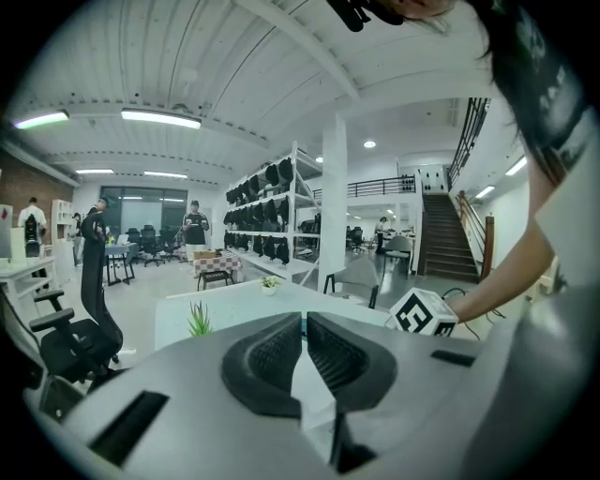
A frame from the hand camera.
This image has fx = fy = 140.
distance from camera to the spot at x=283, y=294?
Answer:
about 2ft
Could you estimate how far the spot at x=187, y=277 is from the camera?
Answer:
about 8ft
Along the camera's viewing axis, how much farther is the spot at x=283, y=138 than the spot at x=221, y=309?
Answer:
about 6ft
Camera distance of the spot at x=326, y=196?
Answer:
about 5ft
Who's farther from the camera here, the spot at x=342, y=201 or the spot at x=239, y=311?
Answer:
the spot at x=342, y=201
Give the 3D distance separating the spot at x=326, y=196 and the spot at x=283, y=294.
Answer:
about 4ft
